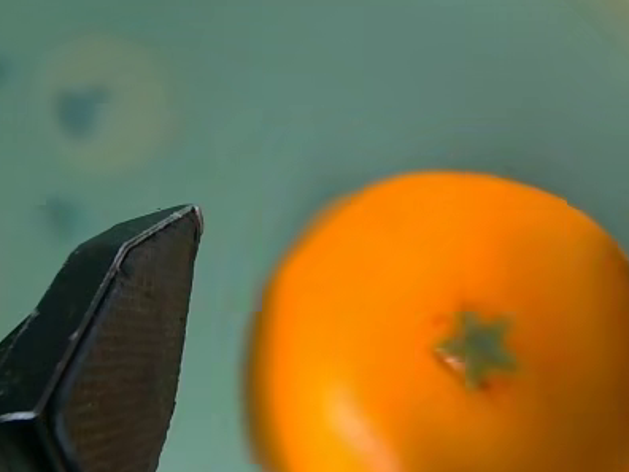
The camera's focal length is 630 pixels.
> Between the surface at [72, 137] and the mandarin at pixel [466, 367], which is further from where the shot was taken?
surface at [72, 137]
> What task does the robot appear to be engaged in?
The gripper appears to be approaching a round fruit, possibly in order to pick it up.
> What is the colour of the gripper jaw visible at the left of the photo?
The visible gripper jaw is black or very dark.
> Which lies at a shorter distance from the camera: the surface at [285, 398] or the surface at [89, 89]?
surface at [285, 398]
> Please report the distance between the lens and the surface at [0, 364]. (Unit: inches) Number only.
2.6
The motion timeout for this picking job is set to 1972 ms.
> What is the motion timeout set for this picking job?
The motion timeout is set to 1972 ms.
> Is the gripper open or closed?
Only one jaw can be seen clearly, so it cannot be determined with certainty whether the gripper is open or closed.
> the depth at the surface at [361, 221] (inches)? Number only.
3.9
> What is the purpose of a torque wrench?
A torque wrench is used to tighten a fastener to a specified torque.
